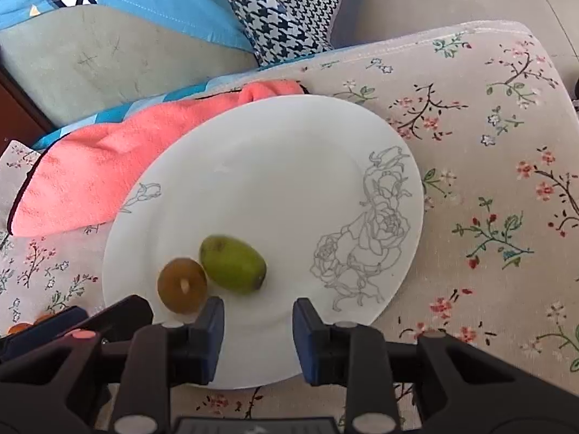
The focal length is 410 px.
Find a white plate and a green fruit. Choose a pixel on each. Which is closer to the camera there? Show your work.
White plate: at (309, 178), depth ~ 24.9 cm
Green fruit: at (231, 262), depth ~ 20.9 cm
Comparison: 20.9 < 24.9
Closer to the camera: green fruit
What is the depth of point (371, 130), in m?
0.239
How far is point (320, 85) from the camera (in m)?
0.310
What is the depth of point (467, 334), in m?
0.160
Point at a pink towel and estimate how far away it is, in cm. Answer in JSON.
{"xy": [85, 176], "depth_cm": 33.0}
